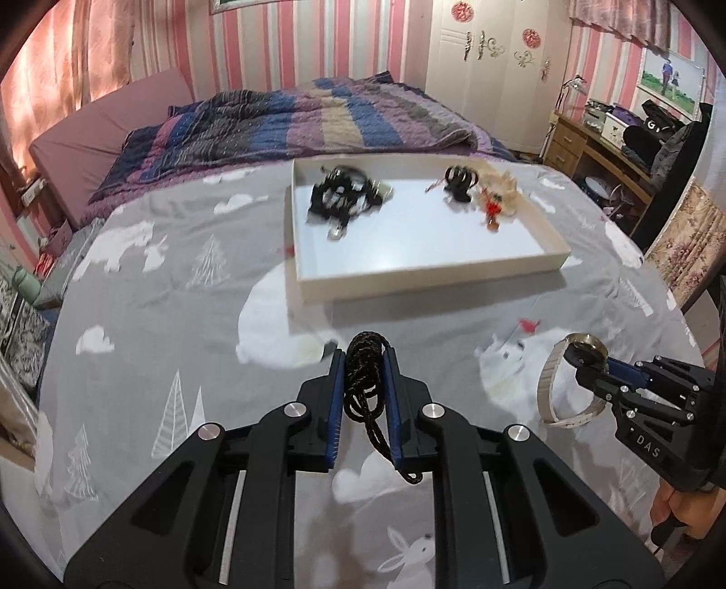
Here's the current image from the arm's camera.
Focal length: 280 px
Q: Work out how far pixel (x=547, y=190) is from the camera's viewpoint. [cm] Leave out the unit.
A: 44.7
Q: Work out how far the grey patterned bed at (x=182, y=317) is from the camera's viewpoint. [cm] Leave out the unit.
A: 23.3
Q: Work out how far pixel (x=416, y=185) is from the camera's viewpoint. [cm] Leave out the unit.
A: 39.7
Q: Work out how far pixel (x=421, y=487) is from the camera's viewpoint. [cm] Leave out the unit.
A: 15.7
Q: Work out how far pixel (x=281, y=260) is from the camera's viewpoint. [cm] Leave out the unit.
A: 28.6
Q: Work out how far pixel (x=272, y=496) is from the camera's viewpoint. [cm] Leave out the unit.
A: 4.4
Q: From where the camera is, is pixel (x=173, y=374) the more distant one compared to pixel (x=291, y=116)? Answer yes or no.
A: No
Q: How much is the distance from pixel (x=173, y=374) to the grey patterned bed at (x=182, y=317)? [cm] Leave out the unit.
A: 6.1
